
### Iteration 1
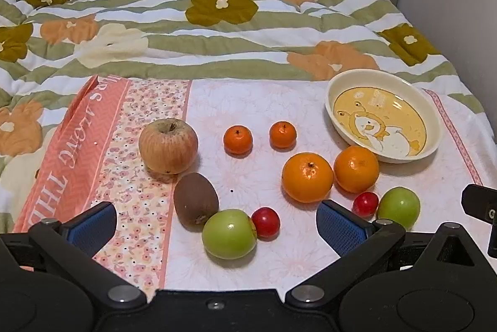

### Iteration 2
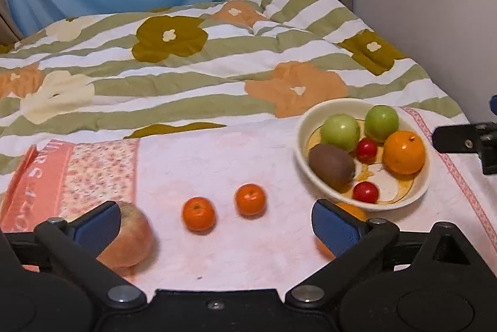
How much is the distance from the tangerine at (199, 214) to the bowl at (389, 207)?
Best guess: 21 cm.

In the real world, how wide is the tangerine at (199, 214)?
Maybe 4 cm.

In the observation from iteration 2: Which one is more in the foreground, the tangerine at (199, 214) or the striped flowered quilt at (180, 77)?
Closer: the tangerine

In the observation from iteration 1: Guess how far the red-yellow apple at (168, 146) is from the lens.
Roughly 35 cm from the viewpoint.

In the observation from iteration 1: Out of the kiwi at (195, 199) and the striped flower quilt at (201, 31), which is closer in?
The kiwi sits closer.

